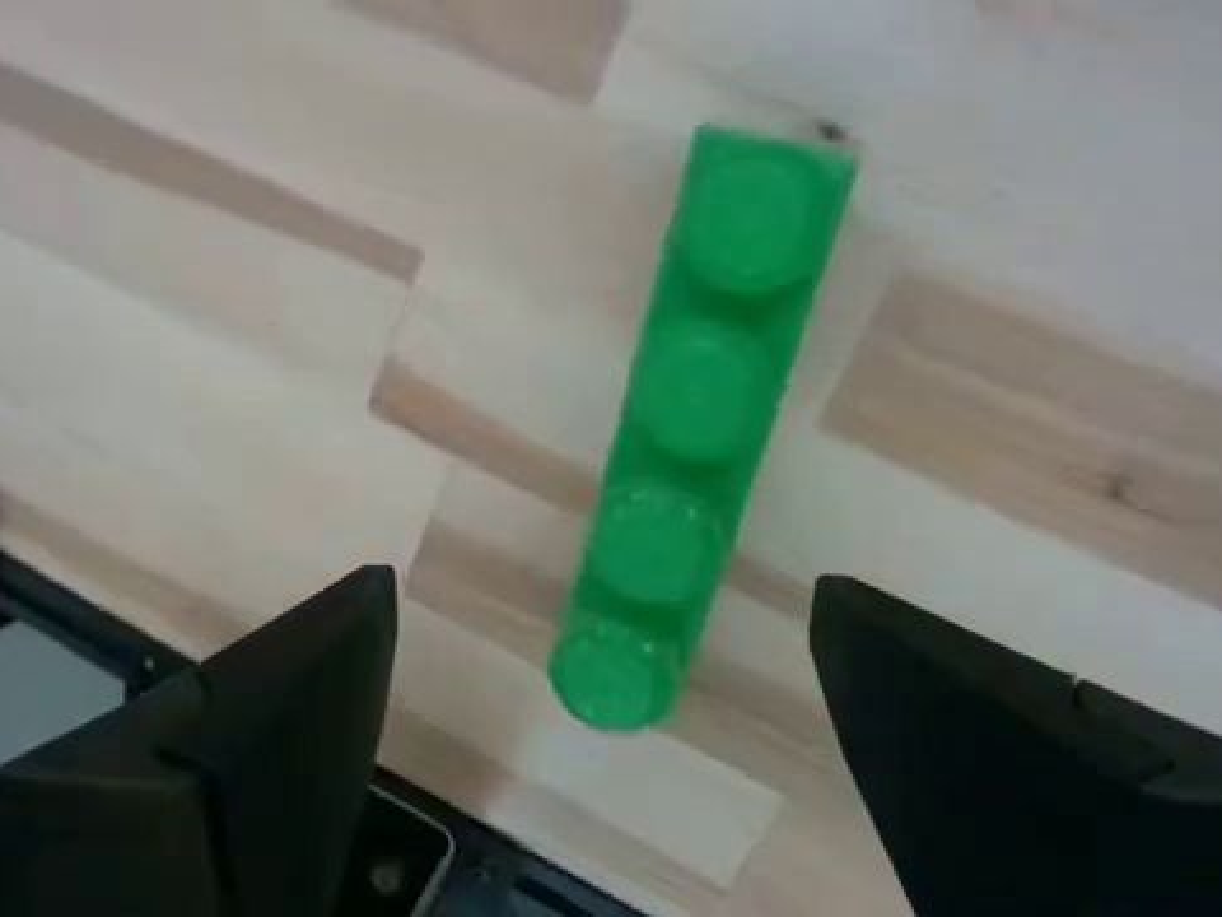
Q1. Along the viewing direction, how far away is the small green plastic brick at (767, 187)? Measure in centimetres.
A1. 14.0 cm.

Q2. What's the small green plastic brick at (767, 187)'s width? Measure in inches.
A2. 1.1 in.

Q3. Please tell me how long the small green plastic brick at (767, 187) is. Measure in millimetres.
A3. 119 mm.

